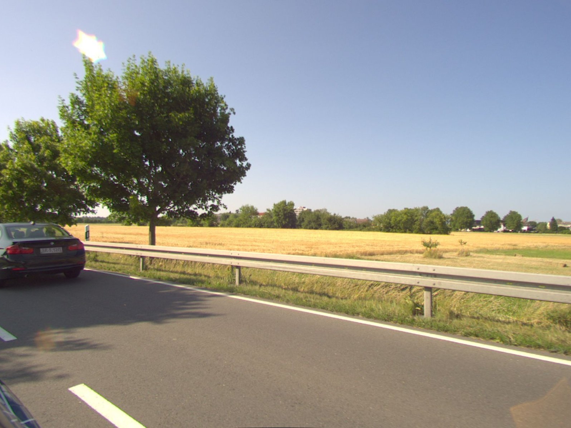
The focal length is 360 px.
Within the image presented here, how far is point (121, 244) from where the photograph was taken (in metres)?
10.7

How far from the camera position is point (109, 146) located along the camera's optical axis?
12246 mm

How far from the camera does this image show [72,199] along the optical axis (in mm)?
23809

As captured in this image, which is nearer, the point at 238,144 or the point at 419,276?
the point at 238,144

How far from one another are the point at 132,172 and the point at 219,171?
340 cm

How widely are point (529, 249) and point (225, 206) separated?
189 ft

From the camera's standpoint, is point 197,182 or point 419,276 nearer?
point 197,182

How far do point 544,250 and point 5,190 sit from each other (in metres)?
63.9

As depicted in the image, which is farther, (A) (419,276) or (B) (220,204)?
(A) (419,276)

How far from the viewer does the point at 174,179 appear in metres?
13.8

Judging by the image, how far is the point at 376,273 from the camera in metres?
24.9

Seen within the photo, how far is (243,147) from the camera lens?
15.4 metres

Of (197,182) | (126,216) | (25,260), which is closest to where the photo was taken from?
(25,260)

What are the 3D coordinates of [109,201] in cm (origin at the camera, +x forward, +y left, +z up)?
(1463, 729, 49)

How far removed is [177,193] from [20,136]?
16.4 m

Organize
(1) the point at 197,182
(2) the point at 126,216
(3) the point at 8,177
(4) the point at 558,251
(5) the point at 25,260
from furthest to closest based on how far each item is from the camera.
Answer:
(4) the point at 558,251 → (3) the point at 8,177 → (2) the point at 126,216 → (1) the point at 197,182 → (5) the point at 25,260

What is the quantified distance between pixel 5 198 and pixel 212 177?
16.3 m

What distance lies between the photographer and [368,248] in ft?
137

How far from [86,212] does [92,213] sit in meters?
0.38

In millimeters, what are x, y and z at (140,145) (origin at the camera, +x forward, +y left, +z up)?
(13091, 5377, 2460)

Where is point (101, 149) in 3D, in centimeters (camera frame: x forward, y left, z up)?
(1202, 626, 212)

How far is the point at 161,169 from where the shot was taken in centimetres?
1544

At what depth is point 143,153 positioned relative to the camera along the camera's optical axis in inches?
520
